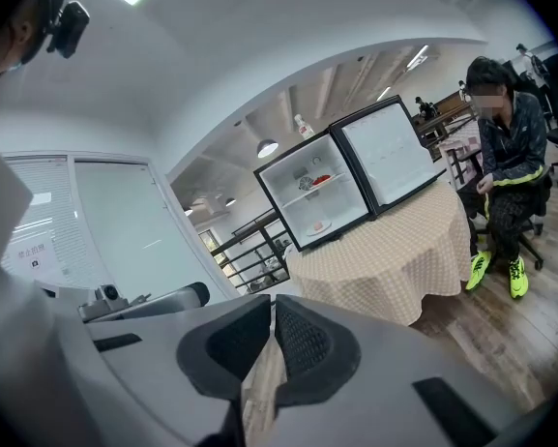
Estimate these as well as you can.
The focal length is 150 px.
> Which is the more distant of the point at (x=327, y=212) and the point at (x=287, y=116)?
The point at (x=287, y=116)
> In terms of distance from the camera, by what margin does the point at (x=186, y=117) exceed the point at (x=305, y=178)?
~56.7 centimetres
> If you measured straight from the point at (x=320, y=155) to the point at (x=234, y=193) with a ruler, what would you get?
~437.4 centimetres
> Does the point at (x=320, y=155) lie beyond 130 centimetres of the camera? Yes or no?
No
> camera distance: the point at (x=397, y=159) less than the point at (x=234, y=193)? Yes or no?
Yes
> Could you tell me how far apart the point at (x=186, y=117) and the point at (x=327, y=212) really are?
~202.3 centimetres
